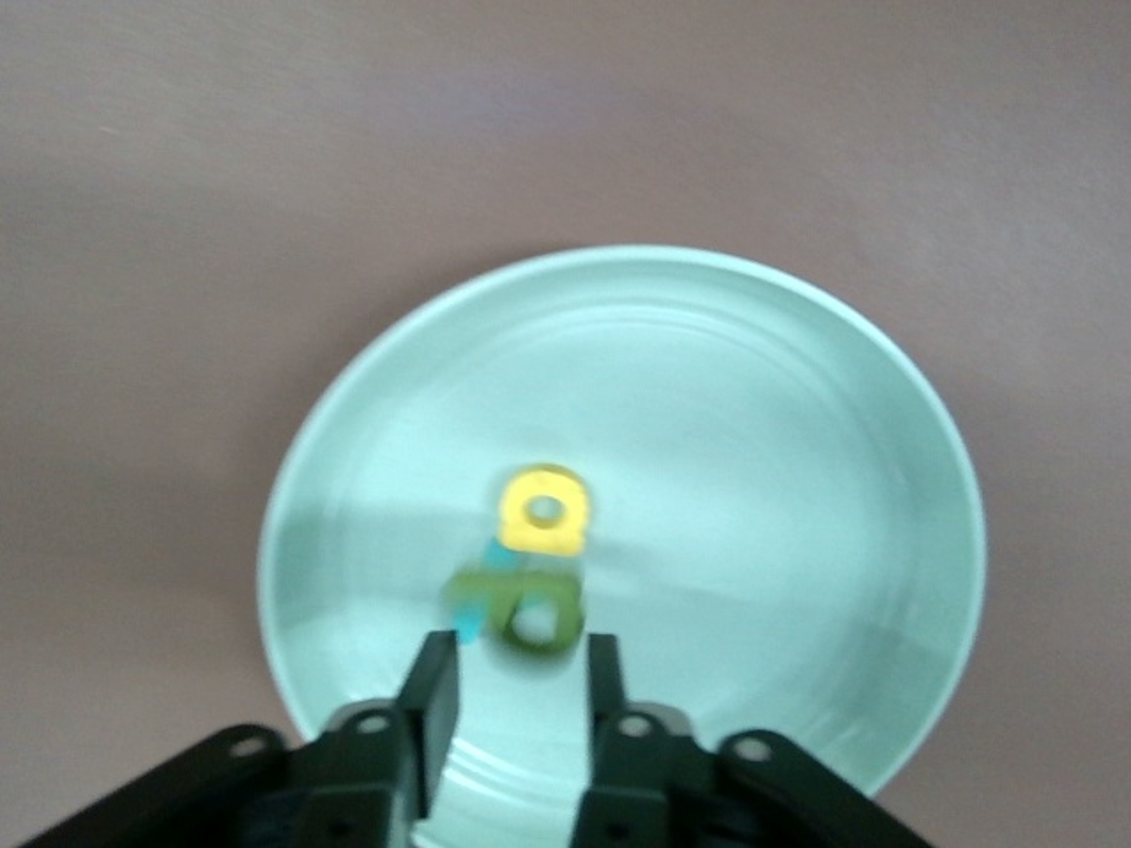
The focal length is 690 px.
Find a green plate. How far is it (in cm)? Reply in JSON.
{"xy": [787, 552], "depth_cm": 20.8}
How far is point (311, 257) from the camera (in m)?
0.183
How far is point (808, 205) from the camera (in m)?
0.186
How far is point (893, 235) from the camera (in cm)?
18.9
